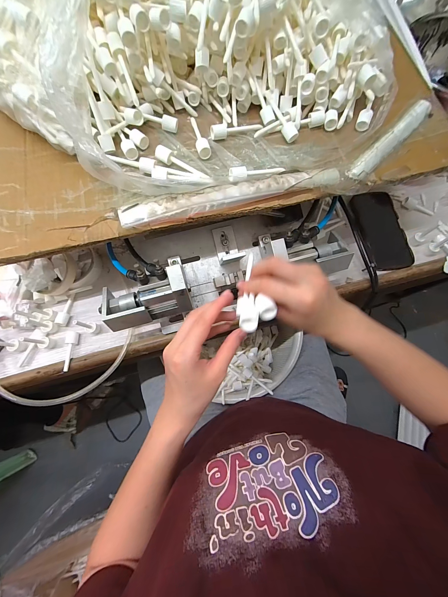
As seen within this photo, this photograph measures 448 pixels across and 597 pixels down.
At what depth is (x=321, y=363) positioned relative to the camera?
585mm

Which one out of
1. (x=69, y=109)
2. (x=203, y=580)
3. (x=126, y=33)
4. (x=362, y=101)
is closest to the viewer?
(x=203, y=580)

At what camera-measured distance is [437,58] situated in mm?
540

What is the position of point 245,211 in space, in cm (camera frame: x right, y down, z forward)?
(2.9, -12.0, 33.3)

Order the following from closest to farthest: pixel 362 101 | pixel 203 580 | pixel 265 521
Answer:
pixel 203 580, pixel 265 521, pixel 362 101

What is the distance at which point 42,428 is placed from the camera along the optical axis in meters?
0.934

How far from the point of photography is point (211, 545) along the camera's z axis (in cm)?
18.4

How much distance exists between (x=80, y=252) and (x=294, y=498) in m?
0.493

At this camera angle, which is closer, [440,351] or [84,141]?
[84,141]

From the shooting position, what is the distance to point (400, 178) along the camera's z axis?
0.344 meters

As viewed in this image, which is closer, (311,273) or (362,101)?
(311,273)

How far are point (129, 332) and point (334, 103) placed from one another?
18.95 inches

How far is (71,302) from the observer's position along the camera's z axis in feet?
1.424

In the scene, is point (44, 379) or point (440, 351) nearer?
point (44, 379)

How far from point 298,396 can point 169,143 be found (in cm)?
52.9

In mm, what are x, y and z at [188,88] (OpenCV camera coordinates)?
(-54, -315, 361)

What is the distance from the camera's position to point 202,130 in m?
0.361

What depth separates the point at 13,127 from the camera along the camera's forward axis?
0.363m

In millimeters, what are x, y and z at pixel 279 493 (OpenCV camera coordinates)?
(49, 173, 213)

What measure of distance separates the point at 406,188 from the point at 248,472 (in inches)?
24.91

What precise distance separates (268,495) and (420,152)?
480 mm

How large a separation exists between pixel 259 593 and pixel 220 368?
6.06 inches

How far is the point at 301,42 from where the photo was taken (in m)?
0.324
